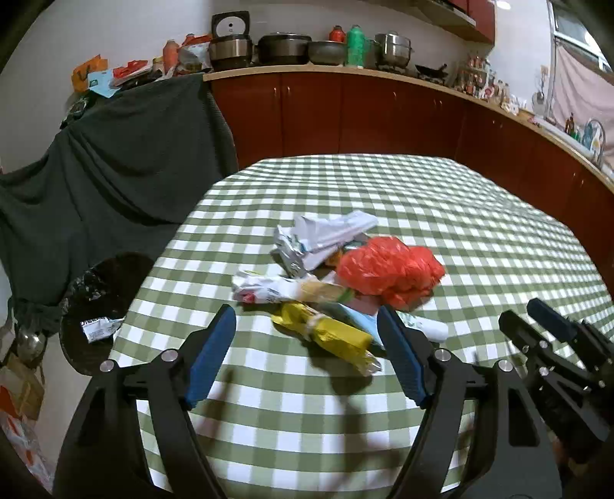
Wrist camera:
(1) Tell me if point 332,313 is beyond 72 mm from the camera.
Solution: Yes
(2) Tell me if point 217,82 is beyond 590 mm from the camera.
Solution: Yes
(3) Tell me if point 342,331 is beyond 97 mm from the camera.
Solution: Yes
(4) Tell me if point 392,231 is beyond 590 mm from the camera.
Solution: No
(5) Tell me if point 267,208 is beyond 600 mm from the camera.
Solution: No
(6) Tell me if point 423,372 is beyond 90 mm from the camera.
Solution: No
